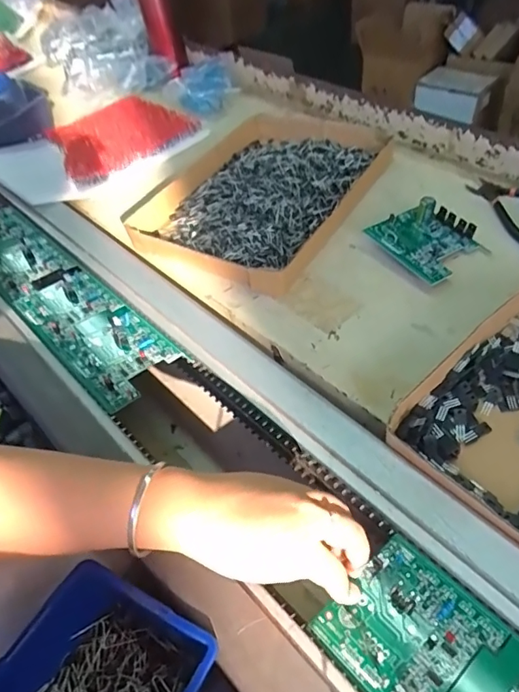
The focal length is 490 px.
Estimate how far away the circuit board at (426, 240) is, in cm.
55.0
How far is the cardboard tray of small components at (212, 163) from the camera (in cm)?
64.5
